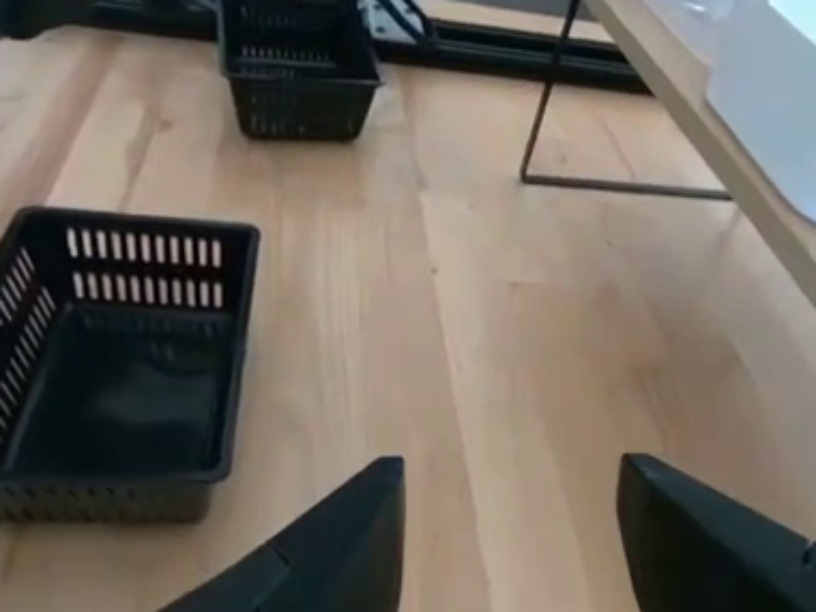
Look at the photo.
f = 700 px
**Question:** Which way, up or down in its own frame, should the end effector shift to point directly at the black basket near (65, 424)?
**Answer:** Down.

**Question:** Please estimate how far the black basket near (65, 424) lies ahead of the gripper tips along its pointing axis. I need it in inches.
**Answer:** 7.2 in.

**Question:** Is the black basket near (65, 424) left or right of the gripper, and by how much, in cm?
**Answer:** 17.9 cm to the left.

